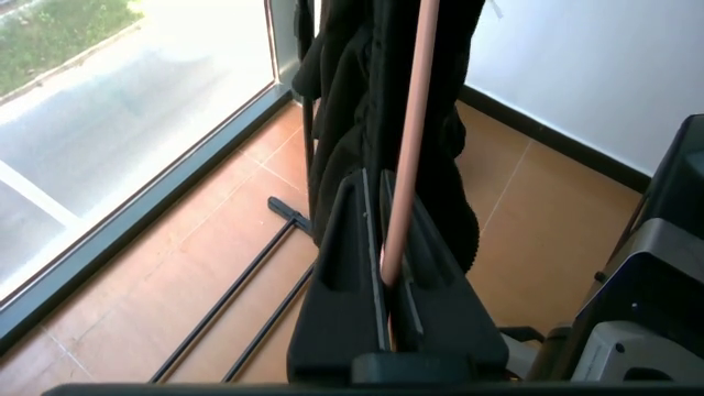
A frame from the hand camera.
Question: Which one's nearer, the spot at pixel (628, 158) or the spot at pixel (47, 207)?
Answer: The spot at pixel (47, 207) is closer to the camera.

Question: Let me check the distance from the spot at pixel (51, 213) to the spot at pixel (110, 189). [cm] Roughly is fine.
Answer: Looks like 17 cm.

Question: Can you tell how far the spot at pixel (51, 213) is from the camera? [cm] Roughly is fine.
Answer: About 104 cm.

Question: Quick one: depth of the spot at pixel (102, 274)? [cm] Roughly is fine.
Answer: It's about 114 cm away.

Question: What's the camera depth reading for the spot at pixel (92, 222)? [cm] Roughly is fine.
Answer: 116 cm from the camera.

Question: What's the range from the camera to the spot at pixel (52, 262)? [cm] Roughly is fine.
Answer: 109 cm.

Question: What's the camera depth reading for the spot at pixel (110, 189)? [cm] Roughly is fine.
Answer: I'd estimate 116 cm.

